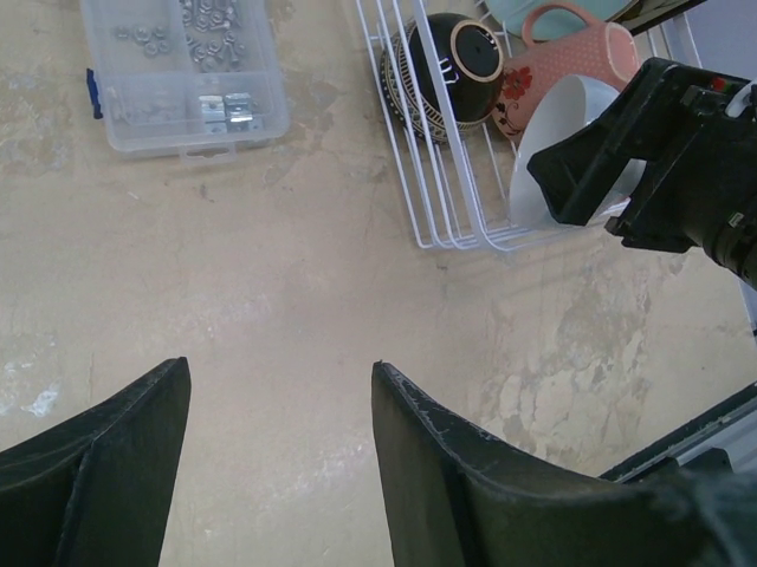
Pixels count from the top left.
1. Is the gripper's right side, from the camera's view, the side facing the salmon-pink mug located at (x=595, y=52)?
yes
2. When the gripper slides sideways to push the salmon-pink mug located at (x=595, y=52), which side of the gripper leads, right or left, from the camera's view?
right
